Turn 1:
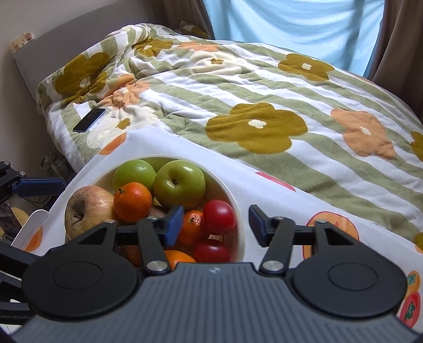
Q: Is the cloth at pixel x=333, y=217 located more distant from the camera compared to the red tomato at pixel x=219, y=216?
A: yes
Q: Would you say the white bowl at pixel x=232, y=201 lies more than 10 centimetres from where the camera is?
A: yes
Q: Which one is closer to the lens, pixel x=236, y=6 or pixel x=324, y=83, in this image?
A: pixel x=324, y=83
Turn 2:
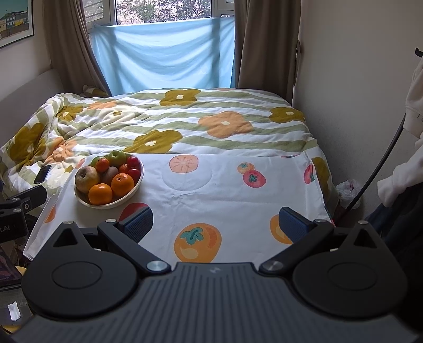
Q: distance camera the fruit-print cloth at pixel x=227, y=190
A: roughly 46.2 centimetres
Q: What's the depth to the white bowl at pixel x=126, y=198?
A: roughly 39.8 centimetres
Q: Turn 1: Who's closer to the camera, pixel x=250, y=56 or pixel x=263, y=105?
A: pixel x=263, y=105
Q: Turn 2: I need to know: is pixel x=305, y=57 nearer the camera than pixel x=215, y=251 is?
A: no
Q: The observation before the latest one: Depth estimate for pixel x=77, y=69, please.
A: roughly 62.2 centimetres
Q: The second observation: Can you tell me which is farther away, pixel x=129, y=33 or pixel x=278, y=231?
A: pixel x=129, y=33
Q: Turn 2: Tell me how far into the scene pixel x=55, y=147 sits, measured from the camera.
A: roughly 87.8 centimetres
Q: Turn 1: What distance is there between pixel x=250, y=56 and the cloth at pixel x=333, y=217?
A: roughly 91.6 centimetres
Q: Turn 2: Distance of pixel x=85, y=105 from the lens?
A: roughly 119.5 centimetres
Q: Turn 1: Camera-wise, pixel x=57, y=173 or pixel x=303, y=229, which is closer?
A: pixel x=303, y=229
